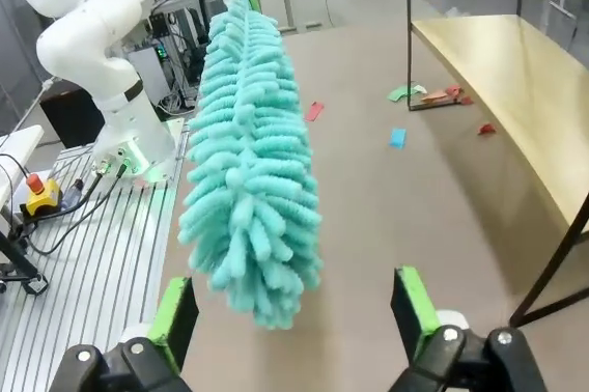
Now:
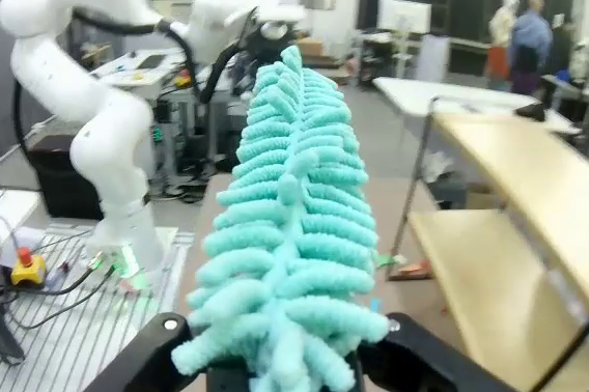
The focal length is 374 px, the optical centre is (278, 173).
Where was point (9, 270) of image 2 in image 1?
[25, 204]
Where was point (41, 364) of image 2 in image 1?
[65, 285]
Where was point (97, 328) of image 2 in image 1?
[116, 232]
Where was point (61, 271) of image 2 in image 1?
[75, 188]
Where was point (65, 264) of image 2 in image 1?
[78, 181]
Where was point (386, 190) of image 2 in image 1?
[395, 30]
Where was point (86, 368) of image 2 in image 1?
[109, 276]
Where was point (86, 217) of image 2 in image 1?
hidden
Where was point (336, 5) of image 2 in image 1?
out of view
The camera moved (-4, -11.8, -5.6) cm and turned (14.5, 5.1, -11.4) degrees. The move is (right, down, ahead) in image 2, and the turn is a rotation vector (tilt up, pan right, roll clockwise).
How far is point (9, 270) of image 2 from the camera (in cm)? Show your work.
In image 1: (25, 204)
Lens distortion: too large to triangulate
Depth ≈ 76.4 cm
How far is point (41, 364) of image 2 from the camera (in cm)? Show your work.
In image 1: (65, 285)
Lens distortion: too large to triangulate
Depth ≈ 58.9 cm
